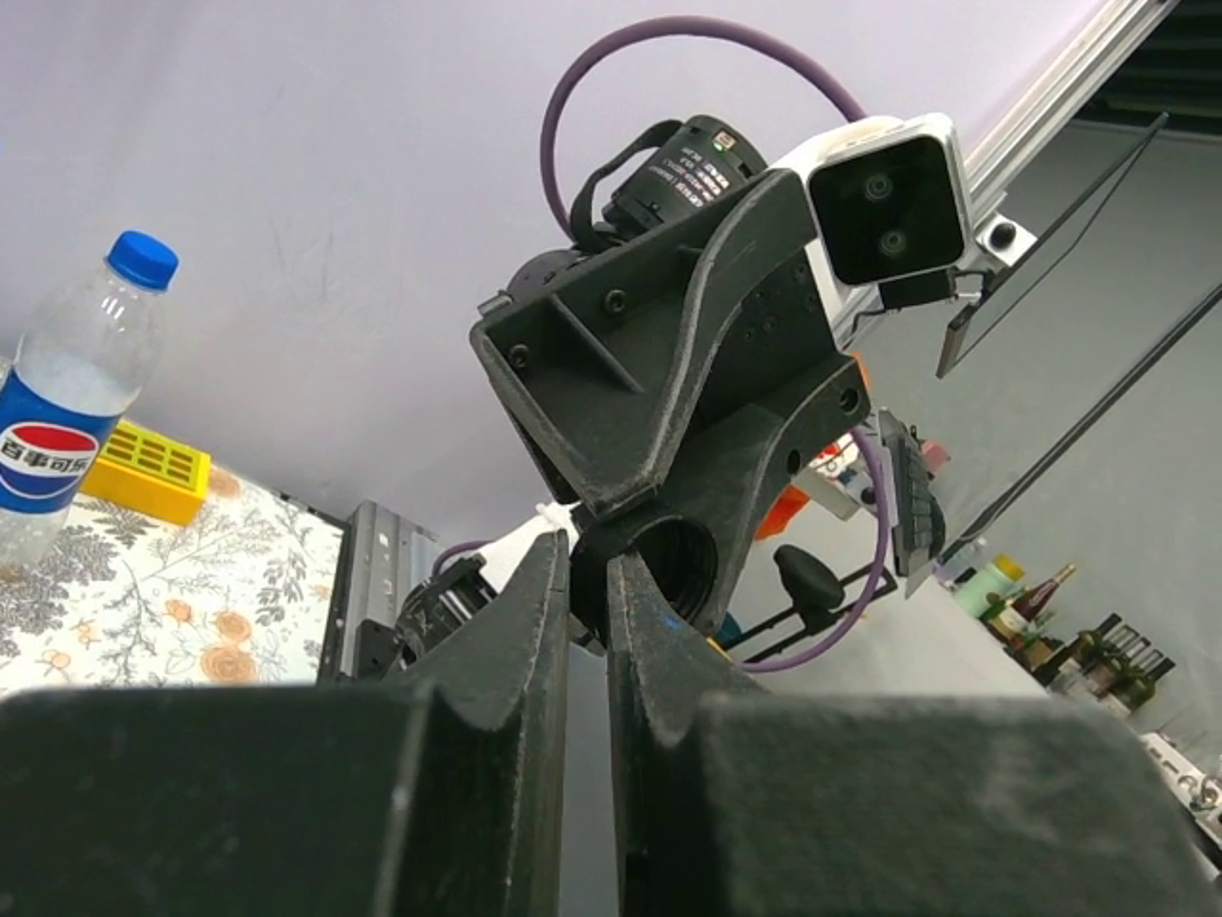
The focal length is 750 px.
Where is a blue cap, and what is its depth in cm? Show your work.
Pixel: (142, 258)
Edge pixels: (132, 282), (153, 239)
Apparent span = √((153 − 132)² + (282 − 239)²) = 48 px
Real span ≈ 2.6 cm
Depth = focal length × real span / apparent span = 750 × 2.6 / 48 = 40.6 cm
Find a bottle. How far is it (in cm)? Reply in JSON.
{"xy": [90, 344], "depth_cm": 39.5}
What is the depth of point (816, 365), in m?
0.237
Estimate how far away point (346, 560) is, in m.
0.718
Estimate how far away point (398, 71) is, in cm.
61.5
